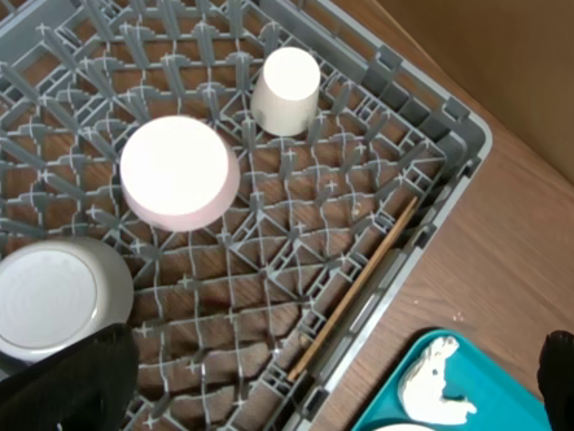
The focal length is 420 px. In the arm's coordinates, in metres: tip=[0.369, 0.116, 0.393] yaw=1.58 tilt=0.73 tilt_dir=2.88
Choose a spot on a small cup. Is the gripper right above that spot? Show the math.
Small cup: pixel (285, 94)
Where the gripper would land: (255, 310)
Offset right in the image ≈ 0.012 m
Offset up in the image ≈ 0.209 m
Image right, in the arm's axes = (cos(yaw), sin(yaw)) = (cos(1.58), sin(1.58)) = (-0.009, 1.000)
Image up, in the arm's axes = (-sin(yaw), cos(yaw)) = (-1.000, -0.009)
Move = offset right × image right + offset up × image up = 0.012 × (-0.009, 1.000) + 0.209 × (-1.000, -0.009) = (-0.209, 0.010) m
Target = tip + move = (0.369, 0.116) + (-0.209, 0.010) = (0.160, 0.126) m
Distance to move = √((-0.209)² + 0.010²) = 0.209 m
Lined up (within 0.02 m)? 0.209 ≥ 0.02, so no
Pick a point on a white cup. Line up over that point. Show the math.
White cup: pixel (179, 162)
Where the gripper would land: (255, 310)
Offset right in the image ≈ -0.084 m
Offset up in the image ≈ 0.136 m
Image right, in the arm's axes = (cos(yaw), sin(yaw)) = (cos(1.58), sin(1.58)) = (-0.009, 1.000)
Image up, in the arm's axes = (-sin(yaw), cos(yaw)) = (-1.000, -0.009)
Move = offset right × image right + offset up × image up = -0.084 × (-0.009, 1.000) + 0.136 × (-1.000, -0.009) = (-0.135, -0.085) m
Target = tip + move = (0.369, 0.116) + (-0.135, -0.085) = (0.234, 0.031) m
Distance to move = √((-0.135)² + (-0.085)²) = 0.160 m
Lined up before the move (within 0.02 m)? 0.160 ≥ 0.02, so no
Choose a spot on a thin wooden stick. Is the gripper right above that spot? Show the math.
Thin wooden stick: pixel (401, 222)
Where the gripper would land: (255, 310)
Offset right in the image ≈ 0.165 m
Offset up in the image ≈ 0.103 m
Image right, in the arm's axes = (cos(yaw), sin(yaw)) = (cos(1.58), sin(1.58)) = (-0.009, 1.000)
Image up, in the arm's axes = (-sin(yaw), cos(yaw)) = (-1.000, -0.009)
Move = offset right × image right + offset up × image up = 0.165 × (-0.009, 1.000) + 0.103 × (-1.000, -0.009) = (-0.104, 0.164) m
Target = tip + move = (0.369, 0.116) + (-0.104, 0.164) = (0.265, 0.280) m
Distance to move = √((-0.104)² + 0.164²) = 0.194 m
Lined up (within 0.02 m)? 0.194 ≥ 0.02, so no
